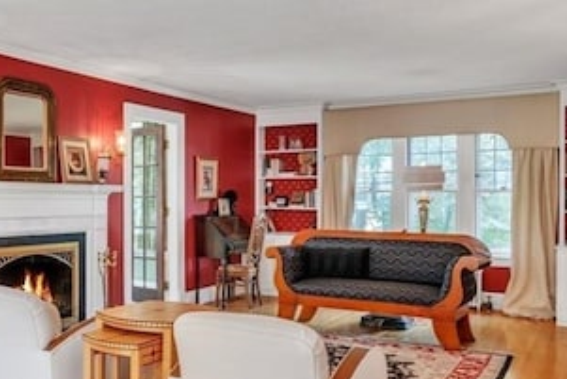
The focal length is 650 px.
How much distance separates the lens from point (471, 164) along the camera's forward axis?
7.78 metres

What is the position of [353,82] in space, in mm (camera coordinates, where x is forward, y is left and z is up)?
(6761, -653, 1061)

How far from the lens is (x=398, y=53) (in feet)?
18.2

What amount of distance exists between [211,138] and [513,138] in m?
3.20

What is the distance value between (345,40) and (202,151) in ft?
9.58

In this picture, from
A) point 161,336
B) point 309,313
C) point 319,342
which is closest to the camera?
point 319,342

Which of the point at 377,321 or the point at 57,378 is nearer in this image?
the point at 57,378

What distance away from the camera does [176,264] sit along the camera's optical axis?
7.11 metres

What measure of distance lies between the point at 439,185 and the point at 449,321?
4.98 ft

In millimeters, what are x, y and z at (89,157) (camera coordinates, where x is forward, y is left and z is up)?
(5645, 1733, 289)

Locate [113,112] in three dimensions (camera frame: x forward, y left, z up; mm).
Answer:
(6024, 1605, 735)

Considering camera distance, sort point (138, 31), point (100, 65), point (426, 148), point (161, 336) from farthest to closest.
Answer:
1. point (426, 148)
2. point (100, 65)
3. point (138, 31)
4. point (161, 336)

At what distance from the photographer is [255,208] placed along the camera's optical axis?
863 cm

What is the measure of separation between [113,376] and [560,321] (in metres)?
5.09

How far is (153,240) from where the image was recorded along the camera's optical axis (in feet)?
23.7

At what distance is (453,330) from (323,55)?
244 cm

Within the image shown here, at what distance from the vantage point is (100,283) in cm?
557

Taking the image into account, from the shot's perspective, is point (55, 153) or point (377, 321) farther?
point (377, 321)

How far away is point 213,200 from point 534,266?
342 cm

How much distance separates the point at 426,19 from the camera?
14.9 ft

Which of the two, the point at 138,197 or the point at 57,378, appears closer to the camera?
the point at 57,378

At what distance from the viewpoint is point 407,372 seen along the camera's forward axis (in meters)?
4.79

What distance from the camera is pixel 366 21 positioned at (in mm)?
4535
